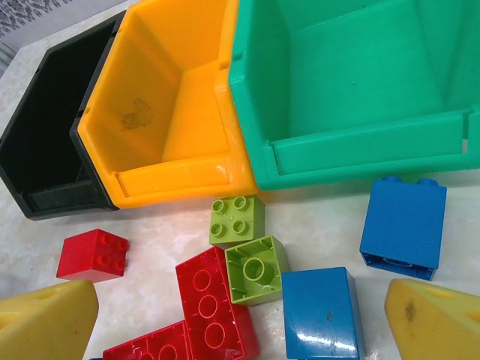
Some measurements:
<question>Lowering the maximum range of a depth filter until one of the small red lego at (94, 255) or the upright blue lego at (404, 225) is dropped, which goes first?</question>
<answer>the small red lego</answer>
<question>In a top-to-bottom list of what's in the photo, would the long red lego at (214, 307) be placed ahead of the upright blue lego at (404, 225)?</question>
<answer>no</answer>
<question>If the long red lego at (214, 307) were in the middle of the frame, which direction, left or right, would the camera turn to put the upright blue lego at (404, 225) there instead?</question>
<answer>right</answer>
<question>Trimming the picture from its left side, which would disappear sooner: the long red lego at (214, 307) or the small red lego at (94, 255)?</question>
<answer>the small red lego</answer>
<question>Does a push to the left in the image carry the small red lego at (94, 255) toward or away from the upright blue lego at (404, 225)?</question>
<answer>away from</answer>
<question>Which side border of the image, right or left, has more space between it and the green container at (352, 142)?</question>
<answer>left</answer>
